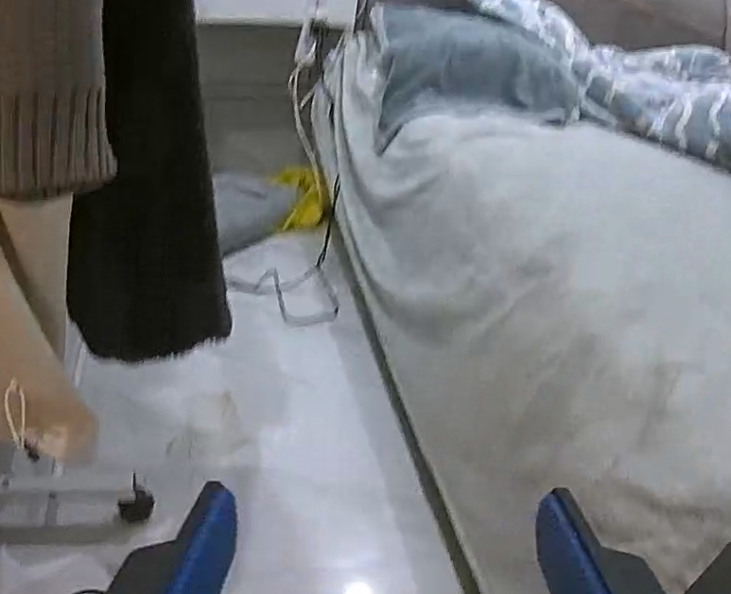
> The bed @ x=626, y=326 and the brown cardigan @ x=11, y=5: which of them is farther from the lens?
The bed.
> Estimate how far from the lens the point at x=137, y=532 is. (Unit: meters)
Approx. 0.660 m.
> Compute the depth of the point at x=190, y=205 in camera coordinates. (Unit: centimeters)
Approx. 49.2 cm.
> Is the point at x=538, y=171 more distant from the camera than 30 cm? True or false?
True.
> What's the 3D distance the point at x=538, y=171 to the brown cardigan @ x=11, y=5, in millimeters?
Approx. 616 mm.
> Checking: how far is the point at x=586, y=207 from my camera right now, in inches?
Approx. 23.5 in.
